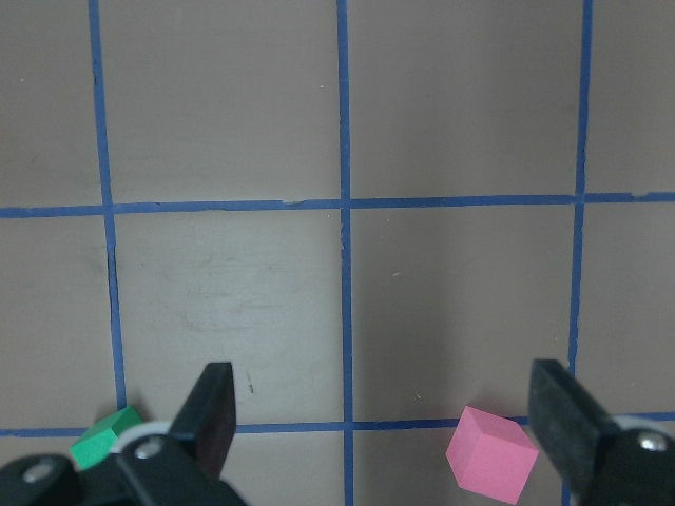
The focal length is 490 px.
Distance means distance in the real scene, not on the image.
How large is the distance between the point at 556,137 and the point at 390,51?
0.611 feet

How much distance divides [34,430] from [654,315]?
26.29 inches

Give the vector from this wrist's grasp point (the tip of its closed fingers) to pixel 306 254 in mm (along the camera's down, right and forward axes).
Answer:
(-35, -52, 345)

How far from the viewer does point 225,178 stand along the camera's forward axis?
493 millimetres

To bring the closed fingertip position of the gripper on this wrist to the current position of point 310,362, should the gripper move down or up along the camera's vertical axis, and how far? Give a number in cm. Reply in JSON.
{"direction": "down", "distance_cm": 7.8}

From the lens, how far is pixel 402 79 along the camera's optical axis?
484 mm

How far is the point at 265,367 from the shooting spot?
51.8cm

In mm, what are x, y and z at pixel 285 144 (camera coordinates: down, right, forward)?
(-106, -61, 490)

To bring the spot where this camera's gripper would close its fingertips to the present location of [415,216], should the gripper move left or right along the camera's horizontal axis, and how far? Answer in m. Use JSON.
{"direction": "right", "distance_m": 0.058}

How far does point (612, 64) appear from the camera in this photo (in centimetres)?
48.6

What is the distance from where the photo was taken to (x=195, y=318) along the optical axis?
20.08 inches

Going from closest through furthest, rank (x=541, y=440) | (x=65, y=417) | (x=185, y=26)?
(x=541, y=440) → (x=185, y=26) → (x=65, y=417)

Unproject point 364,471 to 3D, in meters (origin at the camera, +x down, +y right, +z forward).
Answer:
(0.239, 0.020, 0.534)

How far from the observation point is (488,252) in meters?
0.507

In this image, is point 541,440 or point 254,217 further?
point 254,217

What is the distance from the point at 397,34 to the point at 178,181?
0.259 metres

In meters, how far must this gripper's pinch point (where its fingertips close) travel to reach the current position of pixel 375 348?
0.364

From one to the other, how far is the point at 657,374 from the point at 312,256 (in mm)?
390

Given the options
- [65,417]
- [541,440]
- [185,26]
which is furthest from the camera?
[65,417]

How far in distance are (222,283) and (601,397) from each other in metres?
0.421

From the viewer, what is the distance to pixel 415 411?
1.728 ft

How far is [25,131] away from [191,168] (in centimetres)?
16.5

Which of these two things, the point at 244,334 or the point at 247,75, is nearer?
the point at 247,75

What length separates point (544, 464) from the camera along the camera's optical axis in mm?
537

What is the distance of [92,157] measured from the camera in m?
0.488

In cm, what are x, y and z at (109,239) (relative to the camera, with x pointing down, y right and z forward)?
(-1.2, -24.0, 49.8)

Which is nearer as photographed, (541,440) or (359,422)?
(541,440)
